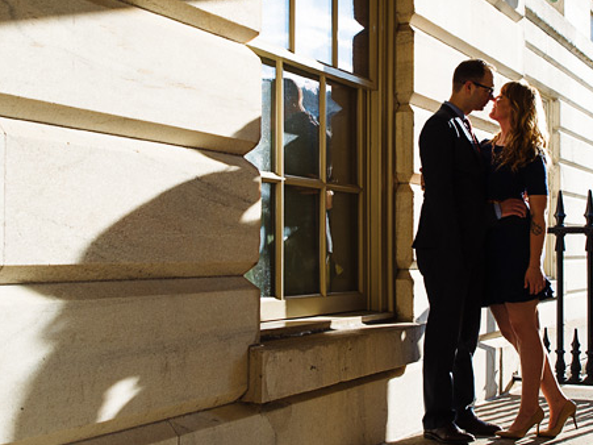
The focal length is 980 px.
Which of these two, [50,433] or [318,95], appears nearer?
[50,433]

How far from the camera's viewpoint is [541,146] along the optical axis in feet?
16.5

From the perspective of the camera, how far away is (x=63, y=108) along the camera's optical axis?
3184 millimetres

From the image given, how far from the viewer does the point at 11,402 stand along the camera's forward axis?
2.94 meters

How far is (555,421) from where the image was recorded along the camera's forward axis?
518 cm

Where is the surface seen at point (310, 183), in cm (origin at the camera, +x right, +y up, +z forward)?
(7, 20, 498)

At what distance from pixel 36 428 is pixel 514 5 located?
577 cm

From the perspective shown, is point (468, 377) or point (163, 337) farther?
point (468, 377)

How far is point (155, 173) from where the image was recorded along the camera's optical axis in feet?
11.6

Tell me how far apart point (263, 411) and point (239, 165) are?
105cm

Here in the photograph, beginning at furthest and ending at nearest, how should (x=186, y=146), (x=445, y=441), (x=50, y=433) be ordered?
(x=445, y=441) > (x=186, y=146) > (x=50, y=433)

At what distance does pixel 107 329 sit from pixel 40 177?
1.86 ft

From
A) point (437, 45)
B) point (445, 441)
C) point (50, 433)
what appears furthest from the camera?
point (437, 45)

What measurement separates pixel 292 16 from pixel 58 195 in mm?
2115

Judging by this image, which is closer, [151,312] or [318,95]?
[151,312]

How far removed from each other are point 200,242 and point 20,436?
1.08m

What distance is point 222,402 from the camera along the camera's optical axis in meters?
3.96

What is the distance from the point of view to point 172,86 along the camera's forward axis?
11.9 ft

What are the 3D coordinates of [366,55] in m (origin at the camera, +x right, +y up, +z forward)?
(0.41, 0.96, 5.70)

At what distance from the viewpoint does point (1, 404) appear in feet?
9.56

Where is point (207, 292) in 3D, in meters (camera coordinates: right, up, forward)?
(-0.35, -0.27, 3.80)

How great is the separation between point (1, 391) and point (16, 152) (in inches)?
28.5

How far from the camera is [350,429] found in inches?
192
